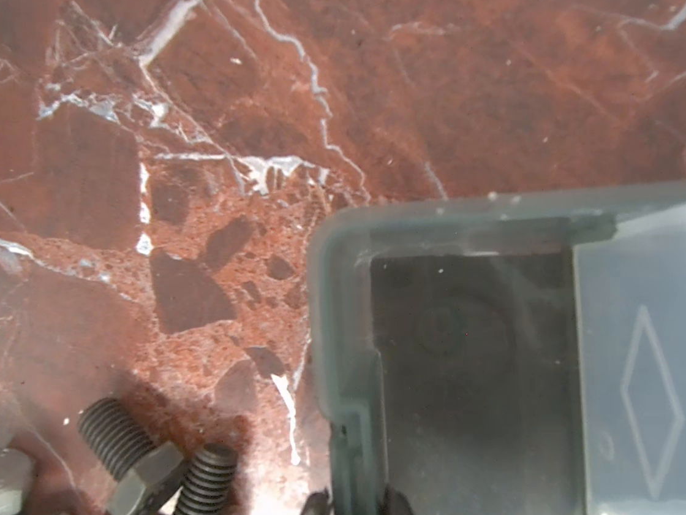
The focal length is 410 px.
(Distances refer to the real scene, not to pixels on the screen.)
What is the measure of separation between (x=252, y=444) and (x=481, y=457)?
0.07 meters

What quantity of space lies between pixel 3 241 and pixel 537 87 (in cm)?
17.9

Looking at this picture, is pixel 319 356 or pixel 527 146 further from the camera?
pixel 527 146

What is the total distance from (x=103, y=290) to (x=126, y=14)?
0.09 meters

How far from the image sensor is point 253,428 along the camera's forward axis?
13.1cm

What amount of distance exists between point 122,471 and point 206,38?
127 millimetres

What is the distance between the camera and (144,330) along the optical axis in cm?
13.7

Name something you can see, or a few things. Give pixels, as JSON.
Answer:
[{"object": "organizer box", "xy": [477, 209]}]

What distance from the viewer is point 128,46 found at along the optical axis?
0.14 meters

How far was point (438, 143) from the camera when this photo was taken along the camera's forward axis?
0.413 ft

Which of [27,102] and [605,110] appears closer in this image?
[605,110]

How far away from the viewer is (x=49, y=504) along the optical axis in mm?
140

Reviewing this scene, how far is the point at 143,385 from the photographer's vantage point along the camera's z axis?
0.14 m

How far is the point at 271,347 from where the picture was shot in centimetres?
13.1

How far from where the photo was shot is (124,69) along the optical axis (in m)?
0.14

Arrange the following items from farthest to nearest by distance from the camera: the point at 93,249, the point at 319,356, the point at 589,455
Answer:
the point at 93,249 → the point at 589,455 → the point at 319,356

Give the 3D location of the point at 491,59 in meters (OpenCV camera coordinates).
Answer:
(0.044, -0.055, 0.125)

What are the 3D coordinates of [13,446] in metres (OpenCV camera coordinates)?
(-0.113, 0.061, 0.142)
